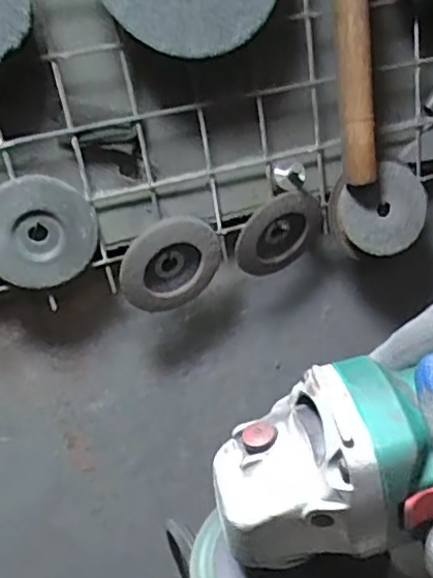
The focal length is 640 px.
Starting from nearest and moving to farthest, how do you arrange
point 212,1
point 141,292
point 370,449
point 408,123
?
point 370,449
point 212,1
point 141,292
point 408,123

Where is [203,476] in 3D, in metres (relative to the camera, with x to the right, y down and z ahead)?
(-0.016, 0.227, 0.760)

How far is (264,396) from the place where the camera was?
0.748m

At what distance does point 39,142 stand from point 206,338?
257 mm

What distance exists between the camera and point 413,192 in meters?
0.619

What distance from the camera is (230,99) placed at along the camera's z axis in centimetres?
56.8

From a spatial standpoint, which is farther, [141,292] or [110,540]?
[110,540]

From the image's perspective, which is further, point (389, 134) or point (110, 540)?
point (110, 540)

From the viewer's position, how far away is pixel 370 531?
25.4cm

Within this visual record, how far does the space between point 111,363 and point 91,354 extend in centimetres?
2.3

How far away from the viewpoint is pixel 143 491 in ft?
2.317

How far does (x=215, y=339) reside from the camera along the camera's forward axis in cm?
68.6

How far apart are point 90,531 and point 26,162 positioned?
1.290 ft

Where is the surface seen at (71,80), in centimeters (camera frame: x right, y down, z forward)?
(-11.0, -15.9, 52.7)

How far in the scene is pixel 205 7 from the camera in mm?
501

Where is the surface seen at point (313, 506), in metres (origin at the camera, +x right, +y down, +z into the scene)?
(0.039, 0.087, 0.249)

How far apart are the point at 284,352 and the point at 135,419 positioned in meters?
0.185

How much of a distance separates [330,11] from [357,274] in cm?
27.3

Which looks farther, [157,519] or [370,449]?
[157,519]

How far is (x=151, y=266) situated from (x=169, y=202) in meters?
0.058

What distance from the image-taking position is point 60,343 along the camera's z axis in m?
0.633

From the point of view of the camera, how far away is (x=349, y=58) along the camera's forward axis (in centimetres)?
55.1

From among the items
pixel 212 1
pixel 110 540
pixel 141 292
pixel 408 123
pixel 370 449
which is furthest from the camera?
pixel 110 540
